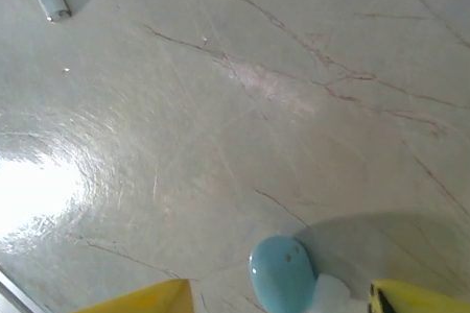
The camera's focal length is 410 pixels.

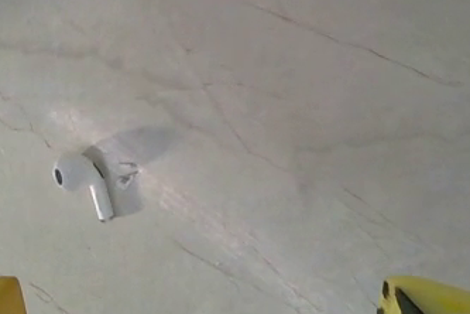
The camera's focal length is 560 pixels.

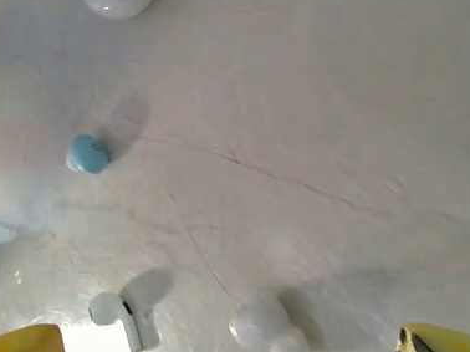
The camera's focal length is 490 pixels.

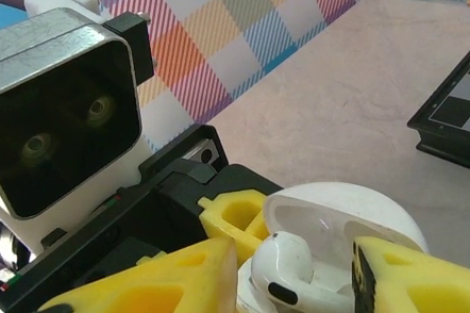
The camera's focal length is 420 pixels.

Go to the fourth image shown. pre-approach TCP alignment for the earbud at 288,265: left by 0.0 inches; down by 0.3 inches
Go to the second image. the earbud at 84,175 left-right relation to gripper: left
